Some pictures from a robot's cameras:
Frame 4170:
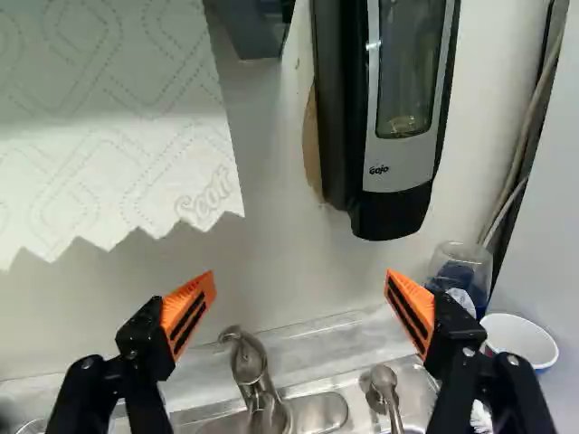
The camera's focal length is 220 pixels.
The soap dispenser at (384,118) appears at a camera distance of 20.0 centimeters.
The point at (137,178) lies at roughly 10.0 centimeters from the camera.
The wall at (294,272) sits 37.8 centimeters from the camera.
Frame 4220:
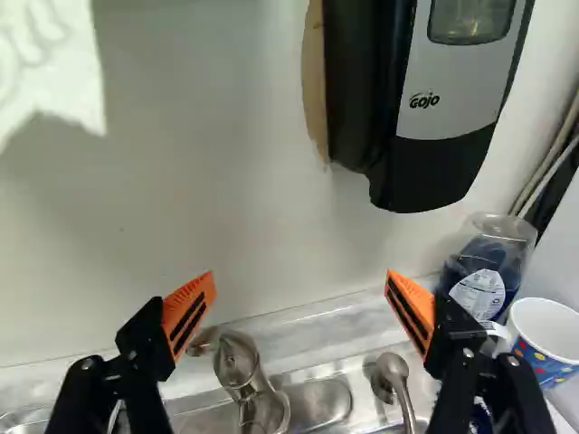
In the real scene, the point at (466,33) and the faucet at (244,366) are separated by 32.5 centimeters, point to point.
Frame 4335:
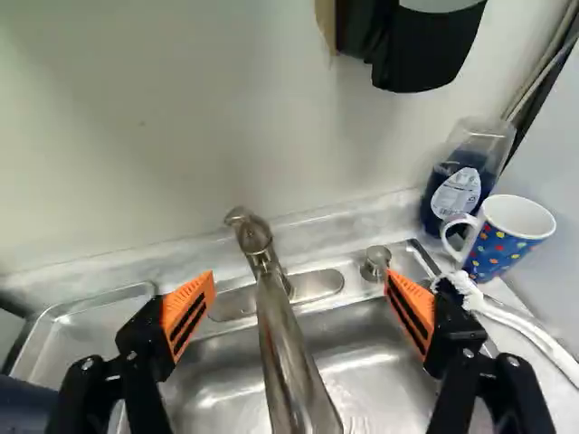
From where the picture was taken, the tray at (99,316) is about 42.6 centimeters away.
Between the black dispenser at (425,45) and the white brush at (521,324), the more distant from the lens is the white brush.
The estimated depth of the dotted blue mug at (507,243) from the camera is 30.0 centimeters.
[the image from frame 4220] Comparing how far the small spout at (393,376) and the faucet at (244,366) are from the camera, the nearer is the faucet.
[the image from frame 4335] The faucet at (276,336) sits 17.3 centimeters from the camera.
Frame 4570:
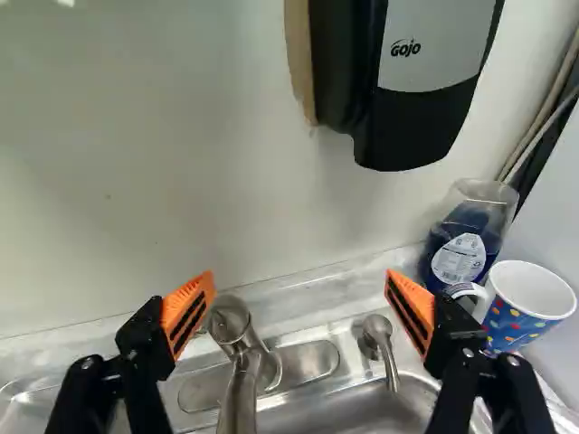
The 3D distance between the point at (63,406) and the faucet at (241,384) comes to 14.9 centimeters.
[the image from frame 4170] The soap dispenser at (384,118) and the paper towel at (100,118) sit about 20.5 centimeters from each other.
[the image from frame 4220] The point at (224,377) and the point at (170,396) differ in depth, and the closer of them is the point at (224,377).
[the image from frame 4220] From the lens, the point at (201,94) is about 19.5 centimeters away.
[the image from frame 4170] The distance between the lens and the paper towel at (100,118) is 9.5 centimeters.
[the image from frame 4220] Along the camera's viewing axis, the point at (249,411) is 22.5 centimeters out.
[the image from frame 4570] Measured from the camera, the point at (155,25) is 17.3 centimeters away.
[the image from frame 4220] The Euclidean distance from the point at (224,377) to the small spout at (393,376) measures 23.0 centimeters.
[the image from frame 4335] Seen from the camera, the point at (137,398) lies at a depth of 8.6 centimeters.
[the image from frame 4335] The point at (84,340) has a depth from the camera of 40.8 centimeters.
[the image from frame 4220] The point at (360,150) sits 18.0 centimeters from the camera.
